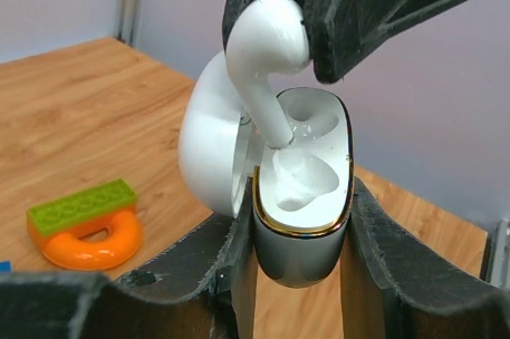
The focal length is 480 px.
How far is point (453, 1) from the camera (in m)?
0.130
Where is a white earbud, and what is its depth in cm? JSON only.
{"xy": [268, 44], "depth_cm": 8.4}
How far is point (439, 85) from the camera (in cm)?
69.1
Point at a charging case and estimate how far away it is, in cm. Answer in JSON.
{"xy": [304, 172], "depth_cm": 10.9}
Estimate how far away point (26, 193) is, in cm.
49.4
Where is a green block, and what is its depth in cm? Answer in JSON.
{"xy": [64, 213], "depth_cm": 44.8}
